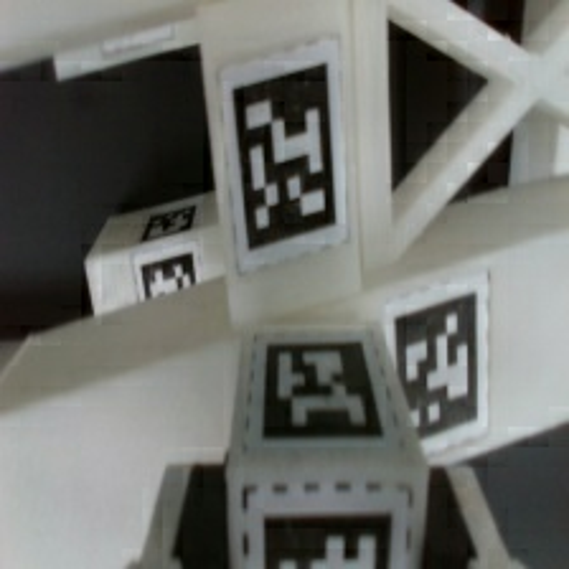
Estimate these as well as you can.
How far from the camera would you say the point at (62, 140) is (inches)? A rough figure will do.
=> Around 7 in.
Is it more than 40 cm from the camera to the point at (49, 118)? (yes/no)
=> No
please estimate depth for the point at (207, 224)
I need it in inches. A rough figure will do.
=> Its depth is about 6 in.
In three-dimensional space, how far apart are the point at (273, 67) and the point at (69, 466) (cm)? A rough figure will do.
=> Around 7 cm, point to point.
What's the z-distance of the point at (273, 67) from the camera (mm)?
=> It's about 86 mm away.
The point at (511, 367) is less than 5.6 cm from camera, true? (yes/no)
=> No
